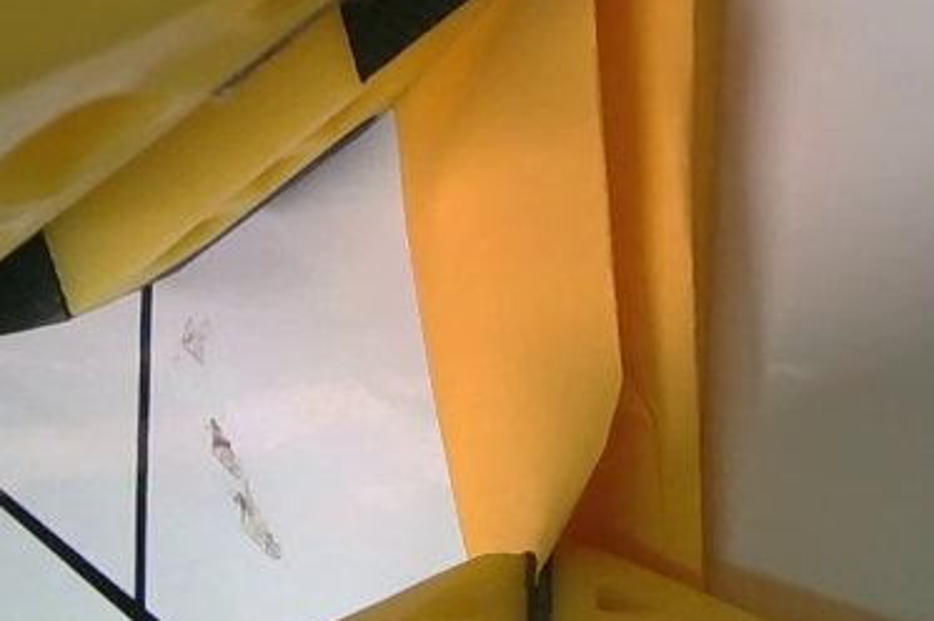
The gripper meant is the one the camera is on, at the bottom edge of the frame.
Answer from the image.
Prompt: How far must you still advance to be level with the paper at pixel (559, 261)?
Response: 0.5 inches

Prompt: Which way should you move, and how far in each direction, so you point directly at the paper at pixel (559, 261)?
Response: Right by 0.1 inches, then up by 1.2 inches

